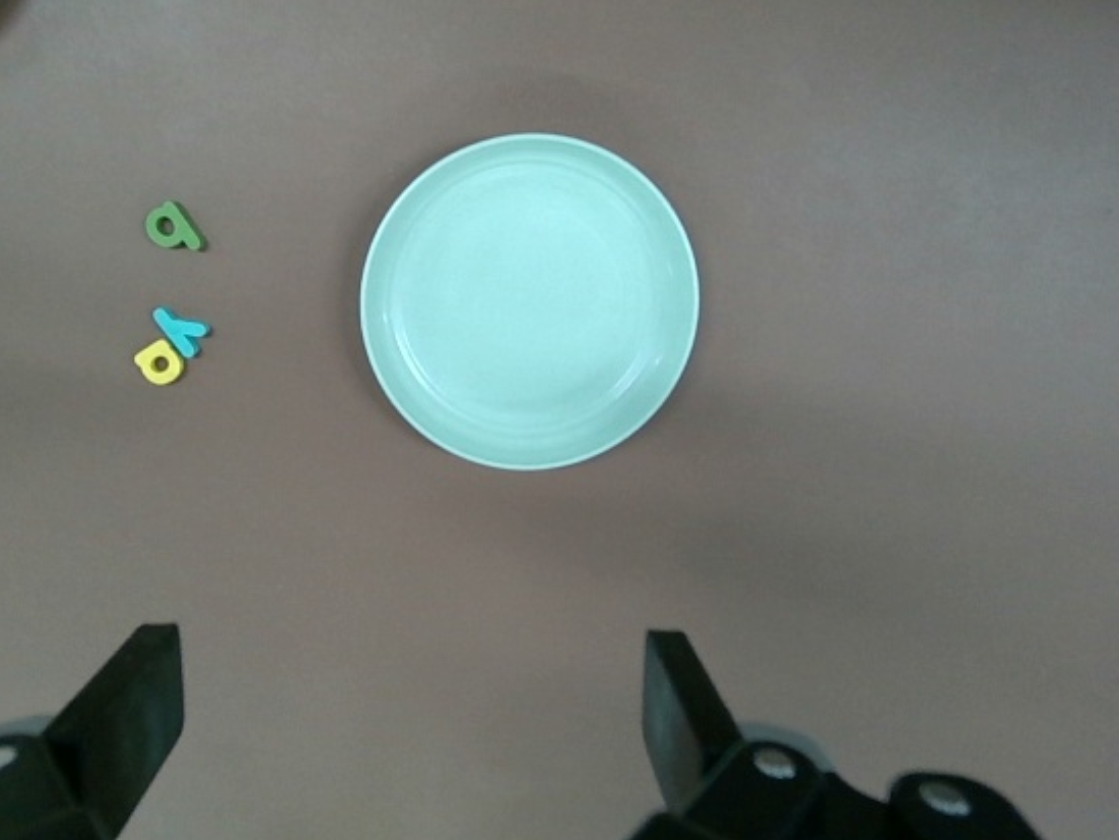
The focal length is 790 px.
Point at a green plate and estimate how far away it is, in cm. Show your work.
Position in the image: (528, 300)
Opposite edges: (359, 302), (700, 302)
Size in pixels = 700 - 359 = 341 px
True size ~ 20.0 cm
Depth = focal length * true size / size in pixels = 790 * 20.0 / 341 = 46.3 cm
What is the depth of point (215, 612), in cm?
53.1
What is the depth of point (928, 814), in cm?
9.3
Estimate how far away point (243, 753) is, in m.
0.56
